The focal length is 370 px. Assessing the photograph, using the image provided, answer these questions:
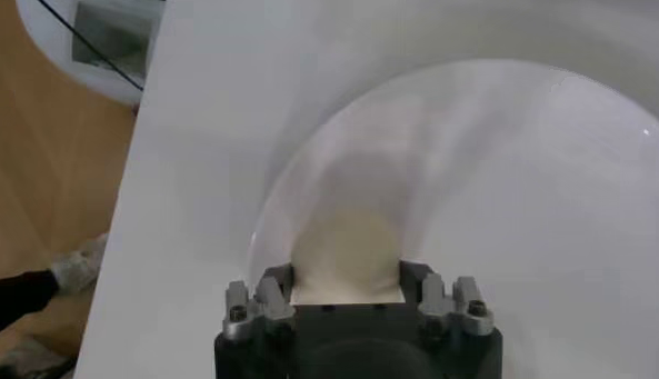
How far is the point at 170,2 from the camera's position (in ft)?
0.87

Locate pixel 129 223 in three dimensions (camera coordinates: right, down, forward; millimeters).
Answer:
(-144, 25, 265)

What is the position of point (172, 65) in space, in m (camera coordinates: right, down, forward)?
(-0.112, -0.089, 0.264)

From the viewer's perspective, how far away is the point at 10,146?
3.381ft

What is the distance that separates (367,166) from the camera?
0.24 metres

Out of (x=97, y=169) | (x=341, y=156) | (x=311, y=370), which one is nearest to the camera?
(x=311, y=370)

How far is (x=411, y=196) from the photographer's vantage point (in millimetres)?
250

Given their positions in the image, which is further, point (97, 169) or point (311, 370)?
point (97, 169)

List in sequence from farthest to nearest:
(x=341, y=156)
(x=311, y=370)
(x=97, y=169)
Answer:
1. (x=97, y=169)
2. (x=341, y=156)
3. (x=311, y=370)

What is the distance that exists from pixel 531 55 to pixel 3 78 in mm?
1315

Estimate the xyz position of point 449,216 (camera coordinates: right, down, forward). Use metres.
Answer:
(0.083, 0.018, 0.251)

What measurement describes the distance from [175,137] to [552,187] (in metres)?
0.27

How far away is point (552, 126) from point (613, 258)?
0.10m

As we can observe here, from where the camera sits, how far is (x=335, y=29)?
0.849 feet

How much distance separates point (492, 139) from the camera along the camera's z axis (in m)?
0.24

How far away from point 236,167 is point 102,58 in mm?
763

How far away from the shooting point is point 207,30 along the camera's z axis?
0.863 ft

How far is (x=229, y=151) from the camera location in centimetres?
26.2

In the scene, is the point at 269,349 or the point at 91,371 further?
the point at 91,371

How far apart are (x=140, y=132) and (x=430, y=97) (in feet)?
0.67

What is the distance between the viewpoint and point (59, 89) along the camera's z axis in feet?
3.35

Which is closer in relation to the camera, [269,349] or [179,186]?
[269,349]

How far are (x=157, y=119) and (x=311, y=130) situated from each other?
0.11m
